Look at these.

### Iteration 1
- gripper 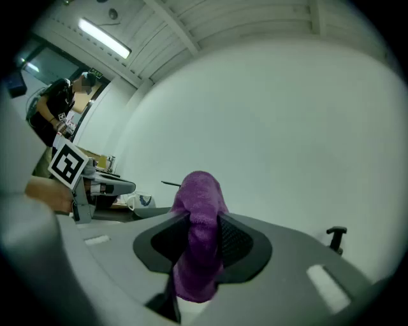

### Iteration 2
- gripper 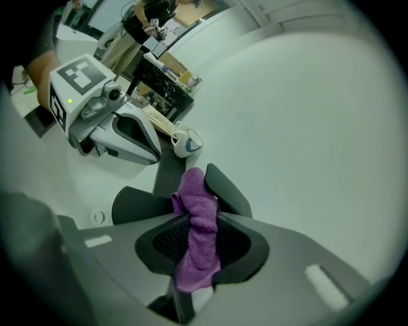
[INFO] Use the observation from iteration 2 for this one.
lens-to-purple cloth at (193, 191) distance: 101 mm
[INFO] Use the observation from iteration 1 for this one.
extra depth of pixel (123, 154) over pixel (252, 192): 632 mm
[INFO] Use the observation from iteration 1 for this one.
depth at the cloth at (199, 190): 103 mm
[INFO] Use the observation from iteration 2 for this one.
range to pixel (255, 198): 154 mm
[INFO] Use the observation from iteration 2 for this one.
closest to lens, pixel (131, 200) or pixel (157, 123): pixel (131, 200)
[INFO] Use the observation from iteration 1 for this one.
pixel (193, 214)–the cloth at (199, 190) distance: 26 mm
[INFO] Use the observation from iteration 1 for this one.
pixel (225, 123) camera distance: 309 mm
